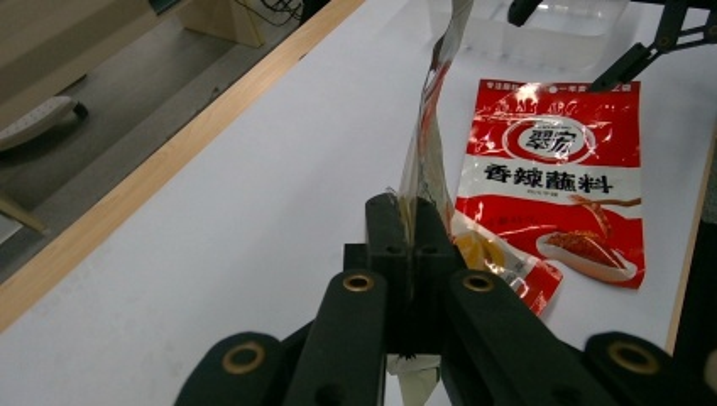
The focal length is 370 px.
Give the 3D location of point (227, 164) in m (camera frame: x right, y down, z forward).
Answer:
(-0.158, -0.046, 0.440)

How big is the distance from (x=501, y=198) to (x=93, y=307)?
40.4cm

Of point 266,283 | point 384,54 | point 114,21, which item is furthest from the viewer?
point 114,21

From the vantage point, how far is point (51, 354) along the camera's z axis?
0.334 meters

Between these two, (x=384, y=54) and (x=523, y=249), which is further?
(x=384, y=54)

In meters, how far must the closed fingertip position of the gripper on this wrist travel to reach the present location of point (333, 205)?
0.271

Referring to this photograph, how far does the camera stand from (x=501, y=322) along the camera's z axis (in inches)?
2.41

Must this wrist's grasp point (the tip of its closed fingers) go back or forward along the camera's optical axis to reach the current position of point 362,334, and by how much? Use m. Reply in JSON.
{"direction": "back", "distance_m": 0.054}

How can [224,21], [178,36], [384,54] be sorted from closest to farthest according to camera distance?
[384,54] → [224,21] → [178,36]

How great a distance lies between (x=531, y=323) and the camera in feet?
0.199

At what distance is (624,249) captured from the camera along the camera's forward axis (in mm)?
289

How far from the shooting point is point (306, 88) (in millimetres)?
501

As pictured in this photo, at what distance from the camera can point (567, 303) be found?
29.2 cm

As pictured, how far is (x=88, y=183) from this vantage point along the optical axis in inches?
54.04

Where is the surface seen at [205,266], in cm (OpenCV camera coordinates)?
(-15.2, 6.3, 36.3)

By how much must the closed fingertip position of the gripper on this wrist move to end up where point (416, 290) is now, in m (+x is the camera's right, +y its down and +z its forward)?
(0.003, 0.012, -0.031)

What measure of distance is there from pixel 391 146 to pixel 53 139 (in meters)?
1.769

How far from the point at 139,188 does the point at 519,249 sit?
44.7 centimetres

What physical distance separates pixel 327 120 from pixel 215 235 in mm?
191

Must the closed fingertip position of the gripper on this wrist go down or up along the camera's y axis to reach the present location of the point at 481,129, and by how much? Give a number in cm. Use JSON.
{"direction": "up", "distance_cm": 8.9}

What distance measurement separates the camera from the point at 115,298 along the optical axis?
35.8 cm

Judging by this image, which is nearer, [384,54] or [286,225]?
[286,225]

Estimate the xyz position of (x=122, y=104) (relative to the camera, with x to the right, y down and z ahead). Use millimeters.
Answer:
(-1057, -443, 1628)

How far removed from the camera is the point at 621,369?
53mm

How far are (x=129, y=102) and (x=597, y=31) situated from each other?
1.777 m

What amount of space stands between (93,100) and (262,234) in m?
1.795

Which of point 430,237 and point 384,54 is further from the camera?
point 384,54
